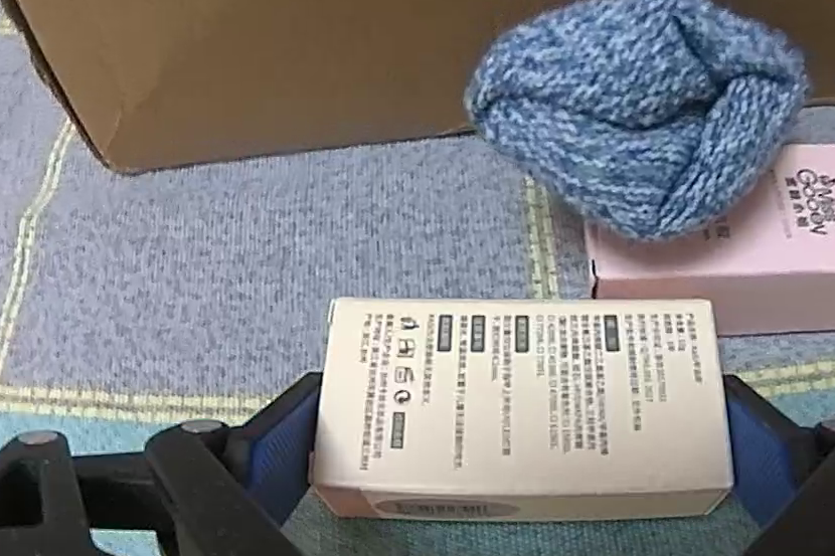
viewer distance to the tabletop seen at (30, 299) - 17.7 cm
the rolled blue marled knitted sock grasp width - 5.0 cm
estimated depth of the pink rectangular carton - 15.8 cm
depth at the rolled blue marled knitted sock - 12.6 cm
